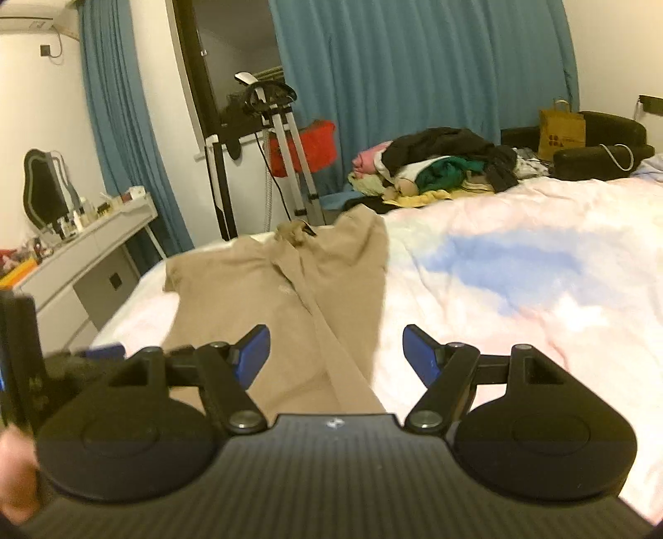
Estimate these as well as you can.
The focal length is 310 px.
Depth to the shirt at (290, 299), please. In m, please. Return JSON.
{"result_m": 0.46}

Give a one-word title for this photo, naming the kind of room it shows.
Bedroom

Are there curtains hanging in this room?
Yes, there are.

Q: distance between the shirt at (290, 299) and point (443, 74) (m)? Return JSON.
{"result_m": 1.51}

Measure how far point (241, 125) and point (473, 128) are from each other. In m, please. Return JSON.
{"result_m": 1.33}

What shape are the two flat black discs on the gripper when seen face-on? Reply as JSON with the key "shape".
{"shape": "round"}

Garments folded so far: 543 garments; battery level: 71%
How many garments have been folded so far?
543 garments

